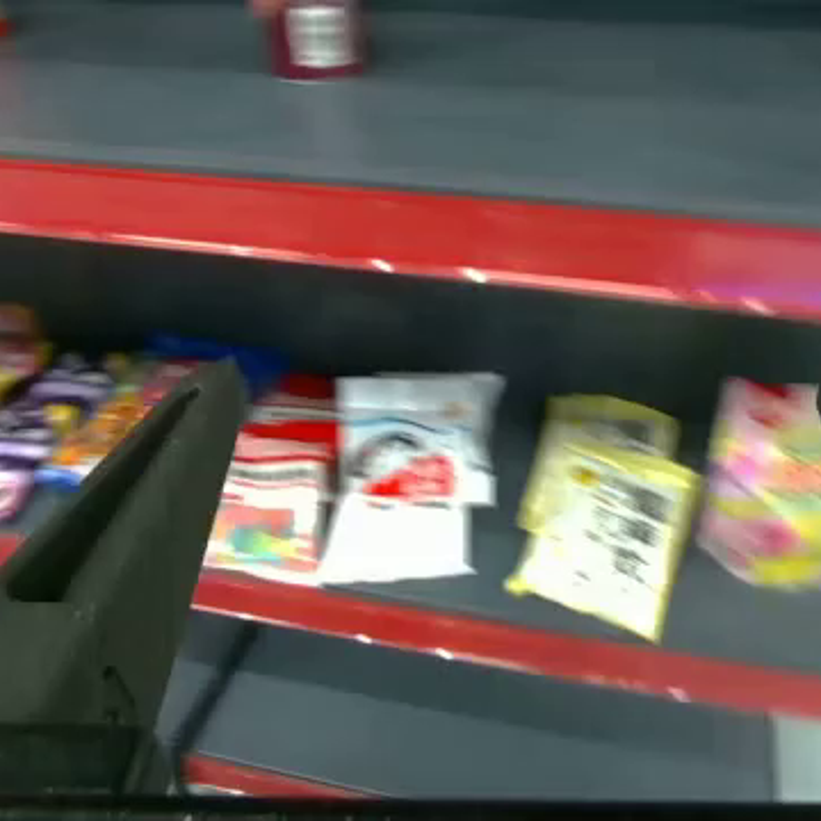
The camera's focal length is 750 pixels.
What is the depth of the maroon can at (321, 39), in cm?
46.8
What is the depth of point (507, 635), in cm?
67.3
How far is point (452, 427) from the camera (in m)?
0.753
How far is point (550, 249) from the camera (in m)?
0.360
